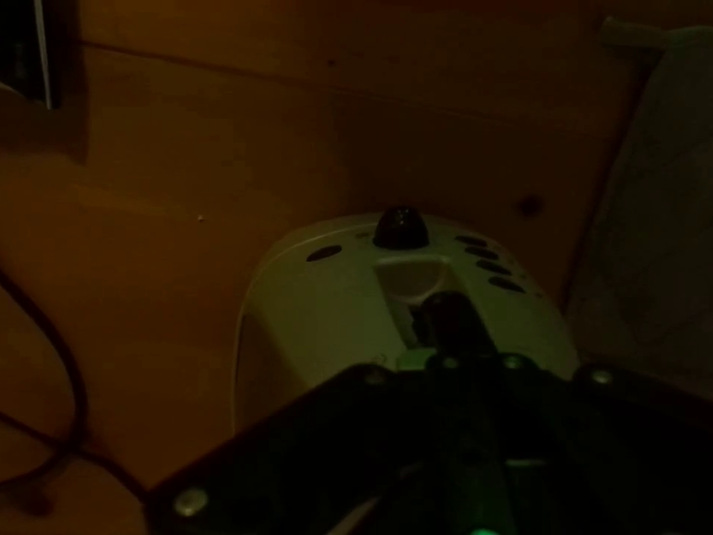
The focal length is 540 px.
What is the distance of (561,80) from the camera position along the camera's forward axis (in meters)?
0.302

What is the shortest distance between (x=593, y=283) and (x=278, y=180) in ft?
0.676

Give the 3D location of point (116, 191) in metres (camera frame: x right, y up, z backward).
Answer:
(-0.129, 0.041, -0.293)

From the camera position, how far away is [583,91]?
1.004ft

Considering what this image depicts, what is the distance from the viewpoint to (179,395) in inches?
13.48

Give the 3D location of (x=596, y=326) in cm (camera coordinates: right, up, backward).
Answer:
(15.7, -3.9, -35.9)

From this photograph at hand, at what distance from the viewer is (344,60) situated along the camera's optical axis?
0.934 ft

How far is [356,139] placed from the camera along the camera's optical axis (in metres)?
0.300

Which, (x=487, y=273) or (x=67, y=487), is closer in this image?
(x=487, y=273)

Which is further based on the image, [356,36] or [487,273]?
[356,36]

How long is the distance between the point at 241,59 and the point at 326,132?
5.7 cm

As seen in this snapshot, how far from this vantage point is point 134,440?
0.349 m

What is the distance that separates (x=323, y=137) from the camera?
29.7cm

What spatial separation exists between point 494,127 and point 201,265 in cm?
18.4

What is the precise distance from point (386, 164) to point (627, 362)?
21.9cm

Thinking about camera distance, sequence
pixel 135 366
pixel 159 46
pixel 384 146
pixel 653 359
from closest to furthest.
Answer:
1. pixel 159 46
2. pixel 384 146
3. pixel 135 366
4. pixel 653 359

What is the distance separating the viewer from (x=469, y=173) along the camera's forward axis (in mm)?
316

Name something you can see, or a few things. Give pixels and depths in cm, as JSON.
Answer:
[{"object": "black dial", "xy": [401, 229], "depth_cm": 25.2}]
